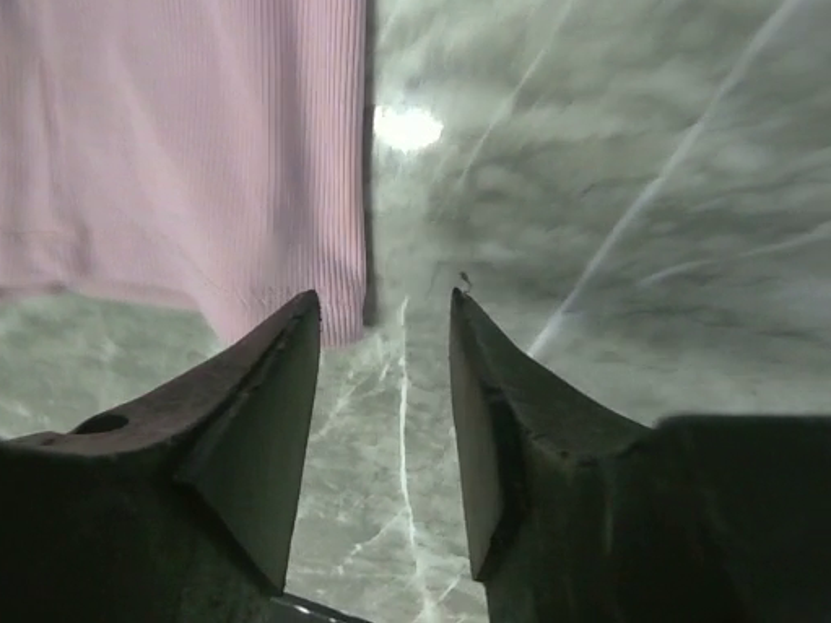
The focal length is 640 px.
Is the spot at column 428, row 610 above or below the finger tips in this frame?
Below

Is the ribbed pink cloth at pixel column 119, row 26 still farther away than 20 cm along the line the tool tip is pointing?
No

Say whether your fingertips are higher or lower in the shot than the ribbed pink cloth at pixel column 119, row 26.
Lower

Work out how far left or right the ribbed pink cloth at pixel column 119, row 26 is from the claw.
7.6 cm left

